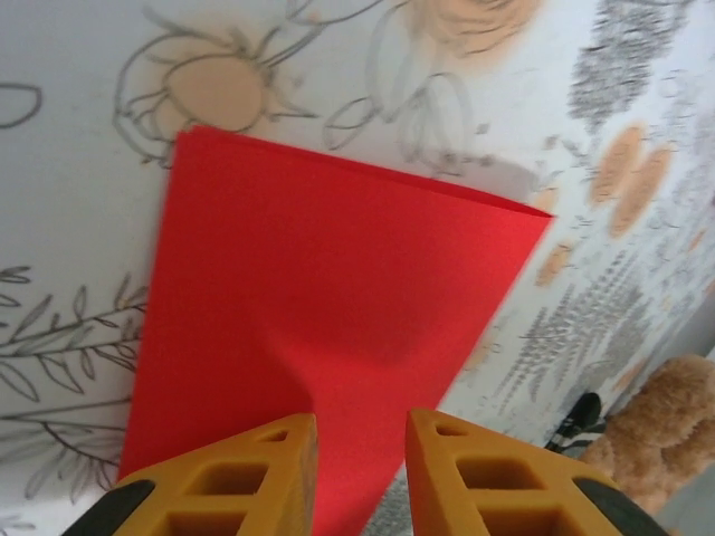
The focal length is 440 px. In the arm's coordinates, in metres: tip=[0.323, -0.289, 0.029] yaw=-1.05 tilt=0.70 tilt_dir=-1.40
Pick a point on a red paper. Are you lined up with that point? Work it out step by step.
Red paper: pixel (331, 287)
Where the gripper would land, going straight down: (321, 387)
Offset right in the image ≈ 0.005 m
Offset up in the image ≈ 0.028 m
Image right, in the arm's axes = (cos(yaw), sin(yaw)) = (cos(-1.05), sin(-1.05)) = (0.498, -0.867)
Image up, in the arm's axes = (-sin(yaw), cos(yaw)) = (0.867, 0.498)
Move = offset right * image right + offset up * image up = 0.005 * (0.498, -0.867) + 0.028 * (0.867, 0.498) = (0.027, 0.010) m
Target = tip + move = (0.323, -0.289) + (0.027, 0.010) = (0.350, -0.279) m
Distance to move = sqrt(0.027^2 + 0.010^2) = 0.029 m
Lined up (within 0.02 m)? 0.029 >= 0.02, so no
